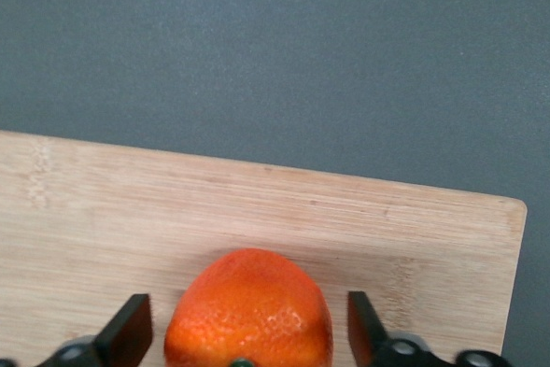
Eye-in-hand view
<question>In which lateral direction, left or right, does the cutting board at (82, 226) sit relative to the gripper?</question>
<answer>Left</answer>
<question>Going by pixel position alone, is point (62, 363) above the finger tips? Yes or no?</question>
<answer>No</answer>
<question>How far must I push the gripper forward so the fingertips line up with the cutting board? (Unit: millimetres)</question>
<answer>About 18 mm</answer>
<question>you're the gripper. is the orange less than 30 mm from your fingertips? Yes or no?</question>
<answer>No</answer>
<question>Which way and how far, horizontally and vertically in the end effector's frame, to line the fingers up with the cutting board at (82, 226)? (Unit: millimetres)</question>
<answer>Left: 85 mm, up: 38 mm</answer>
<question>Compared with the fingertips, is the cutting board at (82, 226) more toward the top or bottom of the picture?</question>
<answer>Top</answer>
